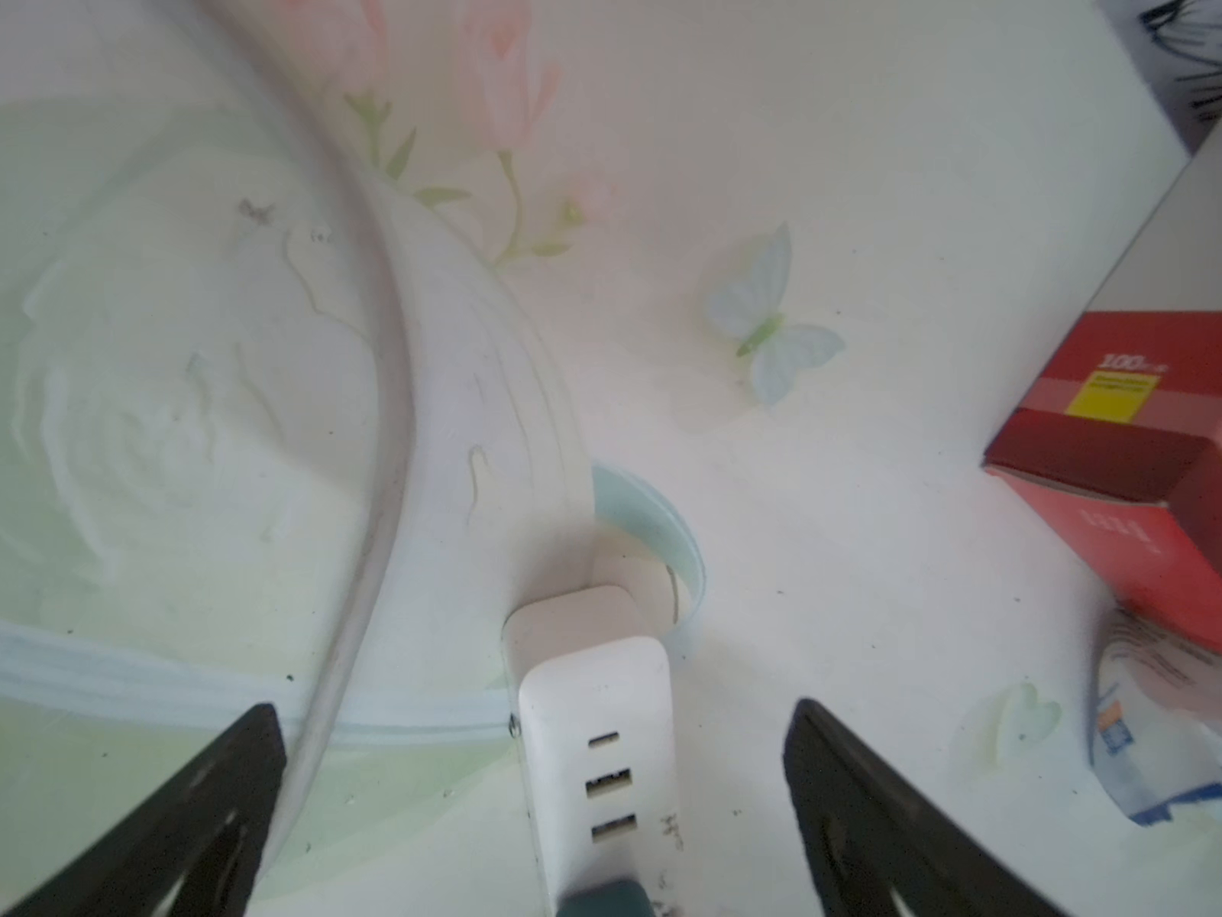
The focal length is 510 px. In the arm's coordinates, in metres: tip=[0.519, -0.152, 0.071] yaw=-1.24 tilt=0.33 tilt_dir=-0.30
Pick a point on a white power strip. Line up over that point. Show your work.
White power strip: at (583, 657)
Where the gripper would land: (503, 596)
Error right in the image: about 0.017 m
Error up in the image: about -0.006 m
Image right, in the arm's axes = (cos(yaw), sin(yaw)) = (cos(-1.24), sin(-1.24)) = (0.325, -0.946)
Image up, in the arm's axes = (-sin(yaw), cos(yaw)) = (0.946, 0.325)
Move = error right * image right + error up * image up = 0.017 * (0.325, -0.946) + (-0.006) * (0.946, 0.325) = (0.000, -0.018) m
New position = tip + move = (0.519, -0.152) + (0.000, -0.018) = (0.519, -0.170) m
Distance to move = sqrt(0.000^2 + (-0.018)^2) = 0.018 m
Lined up before the move (within 0.02 m)? 0.018 < 0.02, so yes
